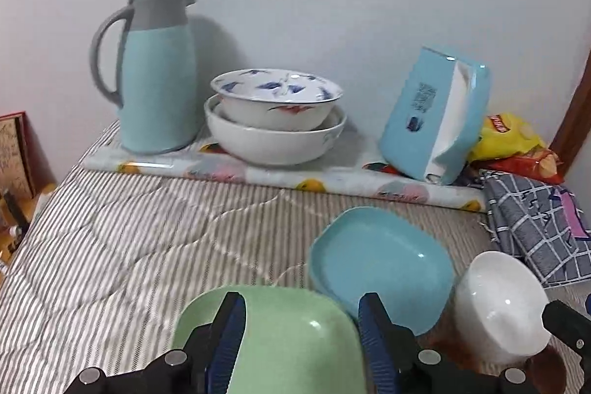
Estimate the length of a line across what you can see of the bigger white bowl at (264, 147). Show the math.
Real size ≈ 16.0 cm
Edge pixels: (209, 127), (336, 139)
Size in the image = √((336 − 209)² + (139 − 127)²) = 128 px
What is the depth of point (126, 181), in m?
0.352
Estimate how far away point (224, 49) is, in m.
0.420
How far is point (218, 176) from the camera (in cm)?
36.3
